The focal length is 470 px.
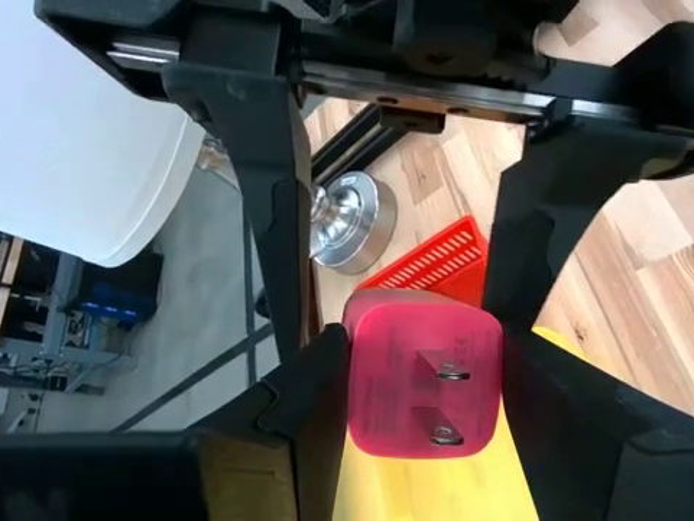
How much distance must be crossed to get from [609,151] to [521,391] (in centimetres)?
6.1

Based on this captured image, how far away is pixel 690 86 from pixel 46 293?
372.4cm

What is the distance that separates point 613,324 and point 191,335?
2.762m

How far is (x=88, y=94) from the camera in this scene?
1.026 feet

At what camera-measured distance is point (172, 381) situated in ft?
9.284

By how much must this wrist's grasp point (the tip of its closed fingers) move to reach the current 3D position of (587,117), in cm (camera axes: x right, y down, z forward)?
(4.0, -5.5, 0.2)

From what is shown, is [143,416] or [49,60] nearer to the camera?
[49,60]

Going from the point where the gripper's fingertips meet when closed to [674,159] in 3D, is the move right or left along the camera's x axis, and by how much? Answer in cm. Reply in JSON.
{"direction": "right", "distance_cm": 5.9}

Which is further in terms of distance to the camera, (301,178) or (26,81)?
(26,81)

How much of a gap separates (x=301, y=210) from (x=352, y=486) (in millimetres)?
393

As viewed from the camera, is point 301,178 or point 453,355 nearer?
point 453,355

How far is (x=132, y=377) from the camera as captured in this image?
3307mm

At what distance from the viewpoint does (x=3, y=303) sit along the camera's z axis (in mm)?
2991

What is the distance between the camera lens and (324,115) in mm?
734

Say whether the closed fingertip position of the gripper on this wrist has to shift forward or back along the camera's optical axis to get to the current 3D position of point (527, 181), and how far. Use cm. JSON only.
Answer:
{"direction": "forward", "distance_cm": 2.0}

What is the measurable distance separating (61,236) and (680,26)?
400 mm

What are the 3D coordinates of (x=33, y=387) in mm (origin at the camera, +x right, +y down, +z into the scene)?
(-2122, 863, 3340)

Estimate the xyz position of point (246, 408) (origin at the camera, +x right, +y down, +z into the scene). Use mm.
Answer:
(-14, 21, 68)

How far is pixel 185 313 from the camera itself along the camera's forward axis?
2.979 m

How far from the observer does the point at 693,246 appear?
314mm

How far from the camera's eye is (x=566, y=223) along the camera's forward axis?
4.51 inches

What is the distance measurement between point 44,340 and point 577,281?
3.442m

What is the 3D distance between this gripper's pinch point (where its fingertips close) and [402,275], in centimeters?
36.2

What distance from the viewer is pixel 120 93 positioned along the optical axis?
317 millimetres

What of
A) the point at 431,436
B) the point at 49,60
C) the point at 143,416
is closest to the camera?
the point at 431,436

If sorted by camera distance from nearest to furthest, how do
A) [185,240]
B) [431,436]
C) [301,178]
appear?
[431,436] → [301,178] → [185,240]

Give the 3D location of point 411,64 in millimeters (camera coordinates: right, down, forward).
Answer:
(16, -48, 115)
